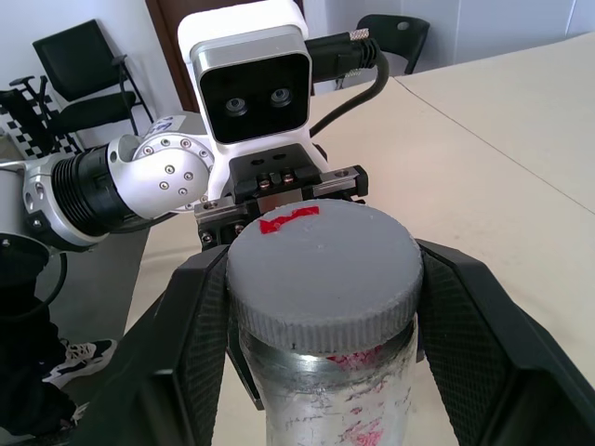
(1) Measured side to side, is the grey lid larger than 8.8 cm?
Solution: No
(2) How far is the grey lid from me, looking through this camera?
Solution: 8.0 cm
